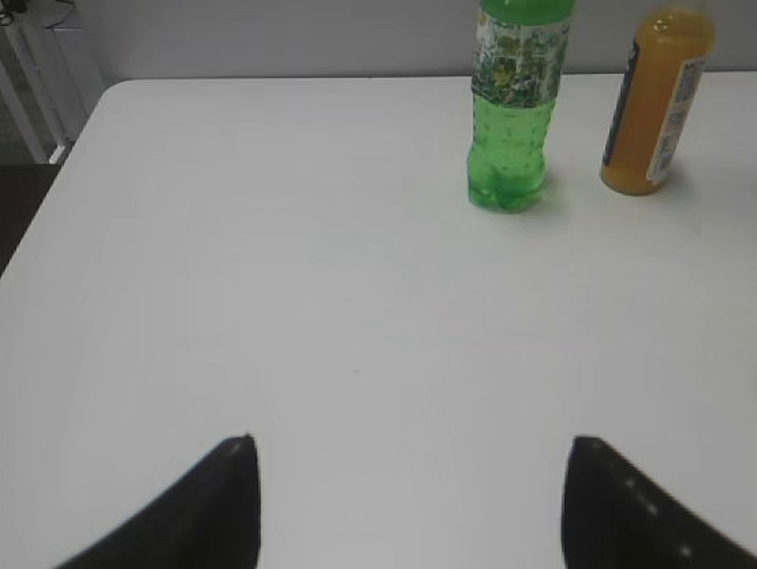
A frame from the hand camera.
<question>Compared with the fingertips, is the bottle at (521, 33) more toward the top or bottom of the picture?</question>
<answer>Top</answer>
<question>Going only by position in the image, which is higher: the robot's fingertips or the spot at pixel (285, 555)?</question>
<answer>The robot's fingertips</answer>
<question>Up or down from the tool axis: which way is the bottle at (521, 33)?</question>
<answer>Up</answer>
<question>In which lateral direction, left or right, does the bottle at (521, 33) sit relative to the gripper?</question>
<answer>Right</answer>
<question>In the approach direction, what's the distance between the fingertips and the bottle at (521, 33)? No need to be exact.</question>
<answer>15 inches</answer>
